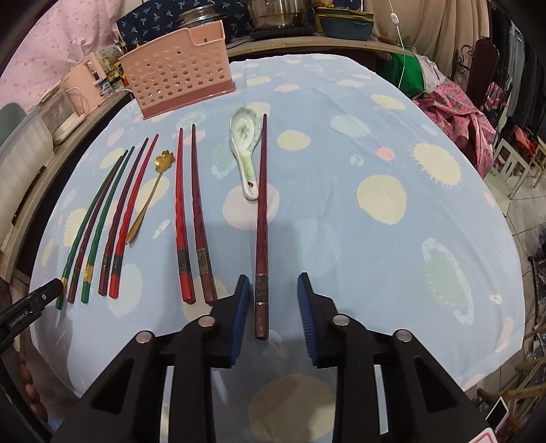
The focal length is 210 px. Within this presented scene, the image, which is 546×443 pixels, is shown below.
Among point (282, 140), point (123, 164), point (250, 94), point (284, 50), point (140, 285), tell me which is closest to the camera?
point (140, 285)

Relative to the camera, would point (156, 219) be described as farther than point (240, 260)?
Yes

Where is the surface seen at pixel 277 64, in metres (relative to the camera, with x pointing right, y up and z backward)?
(0.008, 0.386, -0.385)

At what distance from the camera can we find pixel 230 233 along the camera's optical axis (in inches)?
6.00

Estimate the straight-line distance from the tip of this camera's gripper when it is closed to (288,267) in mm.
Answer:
15

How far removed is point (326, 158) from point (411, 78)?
88.3cm

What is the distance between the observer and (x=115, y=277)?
5.55 inches

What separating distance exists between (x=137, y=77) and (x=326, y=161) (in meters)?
0.350

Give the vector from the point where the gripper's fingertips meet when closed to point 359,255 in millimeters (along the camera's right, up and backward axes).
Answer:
(55, 19, -1)

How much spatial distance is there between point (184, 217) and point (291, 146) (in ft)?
0.394

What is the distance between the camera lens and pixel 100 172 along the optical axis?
9.56 inches

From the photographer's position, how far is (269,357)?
0.104 m

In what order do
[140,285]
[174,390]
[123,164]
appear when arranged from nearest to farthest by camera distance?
[174,390]
[140,285]
[123,164]

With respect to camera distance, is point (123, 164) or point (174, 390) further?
point (123, 164)

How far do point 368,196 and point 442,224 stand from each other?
70 mm

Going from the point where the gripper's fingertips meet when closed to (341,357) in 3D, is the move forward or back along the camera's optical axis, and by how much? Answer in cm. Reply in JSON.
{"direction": "back", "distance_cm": 6.6}

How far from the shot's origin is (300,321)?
11.3 cm

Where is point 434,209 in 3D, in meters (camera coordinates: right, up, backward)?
(0.134, 0.016, -0.139)

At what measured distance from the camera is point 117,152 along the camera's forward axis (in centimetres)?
26.4

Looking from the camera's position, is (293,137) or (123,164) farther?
(123,164)

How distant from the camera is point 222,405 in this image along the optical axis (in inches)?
3.48

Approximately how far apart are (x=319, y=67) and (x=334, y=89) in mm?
155

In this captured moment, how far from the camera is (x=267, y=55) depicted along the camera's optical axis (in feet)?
1.778

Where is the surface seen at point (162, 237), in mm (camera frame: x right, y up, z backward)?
(-93, -7, -158)

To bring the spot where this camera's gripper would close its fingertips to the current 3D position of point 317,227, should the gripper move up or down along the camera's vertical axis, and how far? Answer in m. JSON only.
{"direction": "up", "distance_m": 0.038}

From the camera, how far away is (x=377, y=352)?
2.48 inches
